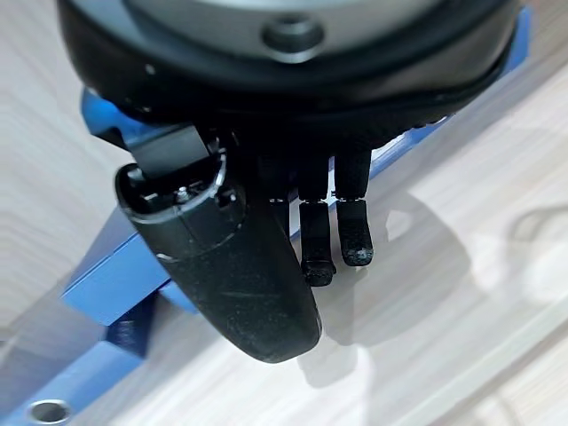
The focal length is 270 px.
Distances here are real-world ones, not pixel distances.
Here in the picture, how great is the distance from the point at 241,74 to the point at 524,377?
4.95 inches

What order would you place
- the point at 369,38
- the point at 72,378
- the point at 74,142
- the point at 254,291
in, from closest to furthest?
the point at 369,38
the point at 254,291
the point at 72,378
the point at 74,142

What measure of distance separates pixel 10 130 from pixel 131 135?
363 millimetres

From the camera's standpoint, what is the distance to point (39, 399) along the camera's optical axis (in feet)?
0.609

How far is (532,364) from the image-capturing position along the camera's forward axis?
90mm

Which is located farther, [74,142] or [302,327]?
[74,142]

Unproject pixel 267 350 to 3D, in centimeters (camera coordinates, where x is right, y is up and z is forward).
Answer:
(-0.5, -3.8, 8.0)

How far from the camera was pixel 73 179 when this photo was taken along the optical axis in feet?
1.075

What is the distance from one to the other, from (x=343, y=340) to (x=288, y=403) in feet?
0.124

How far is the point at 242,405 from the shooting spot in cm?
13.4

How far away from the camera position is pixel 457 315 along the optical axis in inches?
4.24

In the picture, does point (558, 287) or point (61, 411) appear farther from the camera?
point (61, 411)

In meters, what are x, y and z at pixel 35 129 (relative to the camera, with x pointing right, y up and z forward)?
(-0.275, 0.103, 0.292)

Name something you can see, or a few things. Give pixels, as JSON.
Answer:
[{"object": "blue folder", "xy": [115, 275]}]

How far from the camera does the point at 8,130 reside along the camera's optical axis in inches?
11.20

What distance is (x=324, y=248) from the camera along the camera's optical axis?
12.6 cm

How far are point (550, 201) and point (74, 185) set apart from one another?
0.435 m

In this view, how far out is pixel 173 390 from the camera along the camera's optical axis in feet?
0.542
